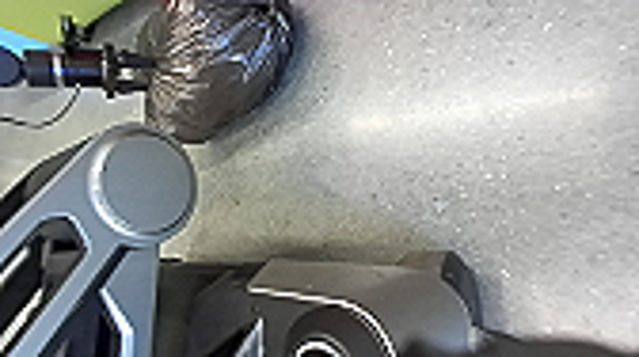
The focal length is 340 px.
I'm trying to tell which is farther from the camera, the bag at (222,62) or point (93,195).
The bag at (222,62).
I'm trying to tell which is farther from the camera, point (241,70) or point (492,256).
Point (241,70).
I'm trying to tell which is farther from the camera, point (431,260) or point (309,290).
Point (431,260).
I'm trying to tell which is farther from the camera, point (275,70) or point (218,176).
Point (218,176).
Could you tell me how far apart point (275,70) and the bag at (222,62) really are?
Approximately 9.7cm.
